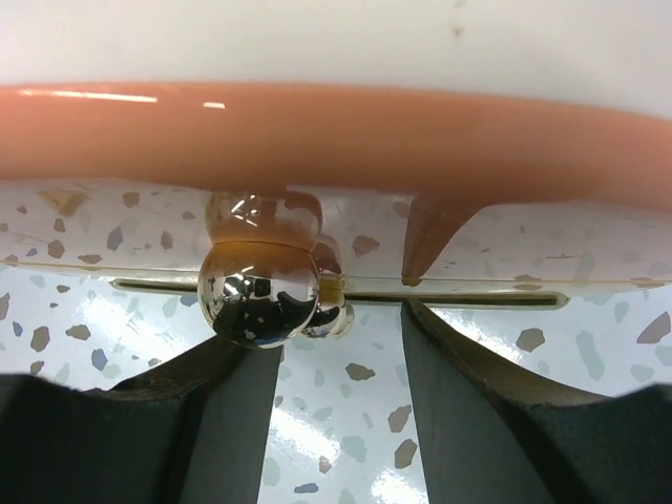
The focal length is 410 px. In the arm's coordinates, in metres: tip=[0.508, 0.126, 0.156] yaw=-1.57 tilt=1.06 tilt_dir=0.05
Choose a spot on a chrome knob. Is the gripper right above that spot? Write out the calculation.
Chrome knob: at (259, 295)
Where the gripper would land: (340, 308)
Offset right in the picture ~ -0.007 m
Offset up in the picture ~ -0.003 m
Picture right, in the arm's axes = (cos(yaw), sin(yaw)) = (cos(-1.57), sin(-1.57)) = (0.001, -1.000)
Picture up, in the arm's axes = (-sin(yaw), cos(yaw)) = (1.000, 0.001)
Move = offset right * picture right + offset up * picture up = -0.007 * (0.001, -1.000) + (-0.003) * (1.000, 0.001) = (-0.003, 0.007) m
Target = tip + move = (0.508, 0.126) + (-0.003, 0.007) = (0.505, 0.133) m
Length of the move = sqrt((-0.003)**2 + 0.007**2) = 0.008 m
Lined up (within 0.02 m)? 0.008 < 0.02, so yes
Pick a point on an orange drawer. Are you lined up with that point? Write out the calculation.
Orange drawer: at (336, 138)
Where the gripper would land: (340, 308)
Offset right in the picture ~ 0.009 m
Offset up in the picture ~ 0.014 m
Picture right, in the arm's axes = (cos(yaw), sin(yaw)) = (cos(-1.57), sin(-1.57)) = (0.001, -1.000)
Picture up, in the arm's axes = (-sin(yaw), cos(yaw)) = (1.000, 0.001)
Move = offset right * picture right + offset up * picture up = 0.009 * (0.001, -1.000) + 0.014 * (1.000, 0.001) = (0.014, -0.009) m
Target = tip + move = (0.508, 0.126) + (0.014, -0.009) = (0.522, 0.117) m
Length of the move = sqrt(0.014**2 + (-0.009)**2) = 0.017 m
Lined up (within 0.02 m)? 0.017 < 0.02, so yes
